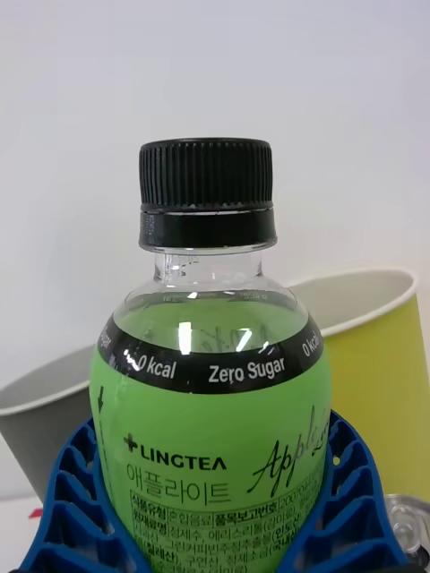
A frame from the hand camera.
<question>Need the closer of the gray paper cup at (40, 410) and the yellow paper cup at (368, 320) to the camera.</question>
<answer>yellow paper cup</answer>
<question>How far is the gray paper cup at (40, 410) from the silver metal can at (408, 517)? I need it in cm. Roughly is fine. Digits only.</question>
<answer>29</answer>
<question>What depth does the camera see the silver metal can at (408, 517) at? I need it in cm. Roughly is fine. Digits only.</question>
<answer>20</answer>
